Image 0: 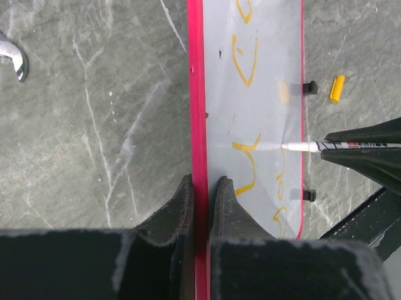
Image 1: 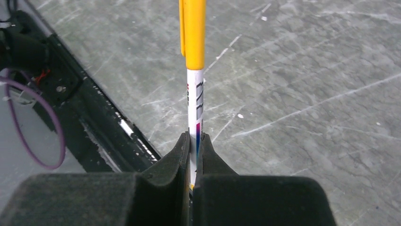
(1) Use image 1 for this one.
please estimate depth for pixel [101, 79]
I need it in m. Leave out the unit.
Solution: 0.355
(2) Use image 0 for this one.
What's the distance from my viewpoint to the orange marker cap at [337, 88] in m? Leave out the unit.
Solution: 0.395
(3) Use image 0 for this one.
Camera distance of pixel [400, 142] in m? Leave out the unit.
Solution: 0.189
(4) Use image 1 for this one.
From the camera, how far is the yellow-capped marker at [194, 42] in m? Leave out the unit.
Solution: 0.112
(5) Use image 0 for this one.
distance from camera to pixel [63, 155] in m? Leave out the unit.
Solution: 0.292
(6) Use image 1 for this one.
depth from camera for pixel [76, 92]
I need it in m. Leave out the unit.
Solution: 0.366
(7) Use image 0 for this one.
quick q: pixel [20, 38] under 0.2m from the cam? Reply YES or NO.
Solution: NO
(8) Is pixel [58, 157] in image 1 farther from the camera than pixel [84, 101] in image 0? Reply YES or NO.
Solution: YES
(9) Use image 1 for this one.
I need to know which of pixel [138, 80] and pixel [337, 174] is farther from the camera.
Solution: pixel [138, 80]
